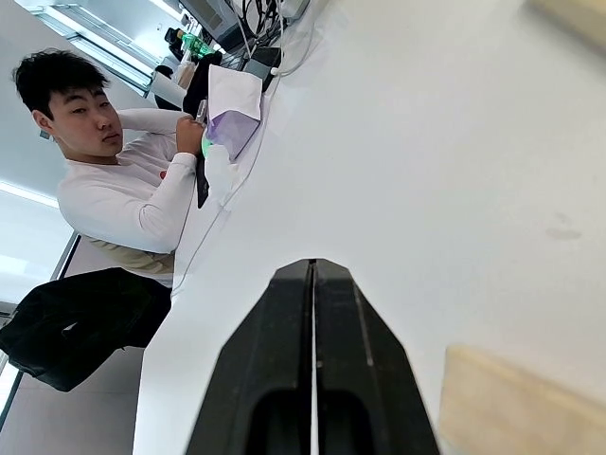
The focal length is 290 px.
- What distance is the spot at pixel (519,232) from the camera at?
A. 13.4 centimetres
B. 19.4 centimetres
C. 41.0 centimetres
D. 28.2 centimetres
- A
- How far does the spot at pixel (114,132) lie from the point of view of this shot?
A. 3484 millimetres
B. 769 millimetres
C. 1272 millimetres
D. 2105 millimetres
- B
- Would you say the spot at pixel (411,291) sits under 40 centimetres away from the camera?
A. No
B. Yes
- B
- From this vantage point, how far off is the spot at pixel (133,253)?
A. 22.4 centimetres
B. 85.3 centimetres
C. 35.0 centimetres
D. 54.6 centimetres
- B
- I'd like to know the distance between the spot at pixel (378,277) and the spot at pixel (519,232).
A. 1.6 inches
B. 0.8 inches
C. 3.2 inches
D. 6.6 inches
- C
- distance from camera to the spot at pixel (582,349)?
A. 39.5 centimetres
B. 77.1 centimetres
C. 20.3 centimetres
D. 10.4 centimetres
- D
